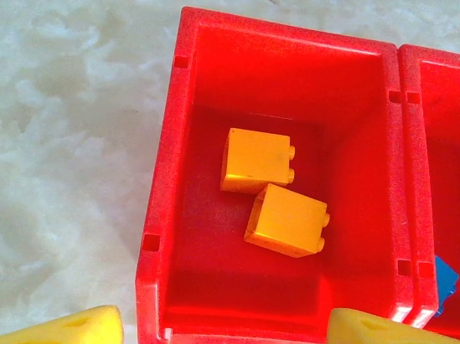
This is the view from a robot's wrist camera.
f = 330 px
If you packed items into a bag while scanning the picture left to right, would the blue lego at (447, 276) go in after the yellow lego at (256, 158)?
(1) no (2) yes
(2)
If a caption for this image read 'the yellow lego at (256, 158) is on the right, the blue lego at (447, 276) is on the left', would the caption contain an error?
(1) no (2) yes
(2)
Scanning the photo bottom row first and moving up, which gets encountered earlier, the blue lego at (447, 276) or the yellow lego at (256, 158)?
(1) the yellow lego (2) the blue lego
(2)
